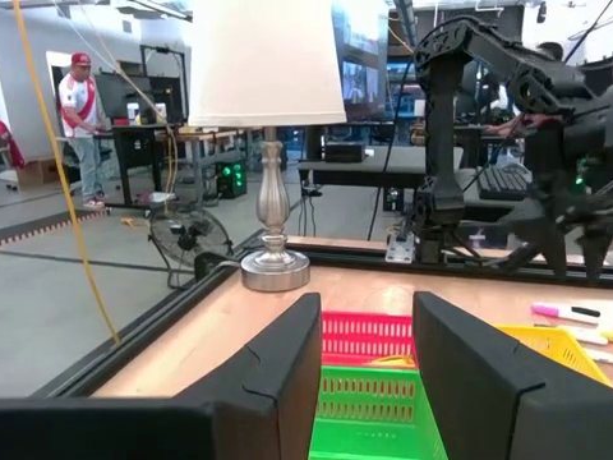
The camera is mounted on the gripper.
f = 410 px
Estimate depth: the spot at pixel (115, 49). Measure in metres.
Approximately 5.437 metres.
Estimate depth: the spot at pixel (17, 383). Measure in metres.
Approximately 1.890 metres.
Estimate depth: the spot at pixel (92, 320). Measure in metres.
Approximately 2.457 metres.
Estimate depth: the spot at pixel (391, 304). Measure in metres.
Approximately 0.731 metres.
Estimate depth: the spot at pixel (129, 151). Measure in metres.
Approximately 4.562 metres.
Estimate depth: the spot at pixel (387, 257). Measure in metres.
Approximately 0.894 metres.
